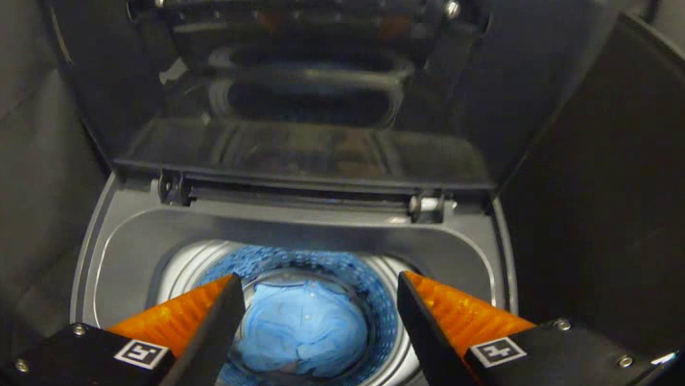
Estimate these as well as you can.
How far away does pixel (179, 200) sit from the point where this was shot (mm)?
Approximately 271 mm.
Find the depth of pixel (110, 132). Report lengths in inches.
Approximately 8.9 in.
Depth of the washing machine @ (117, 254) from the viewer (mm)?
Approximately 238 mm.
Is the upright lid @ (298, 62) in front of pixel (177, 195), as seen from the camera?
Yes.
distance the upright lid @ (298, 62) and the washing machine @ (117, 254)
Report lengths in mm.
Approximately 255 mm.
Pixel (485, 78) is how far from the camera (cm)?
Approximately 18.8 cm.
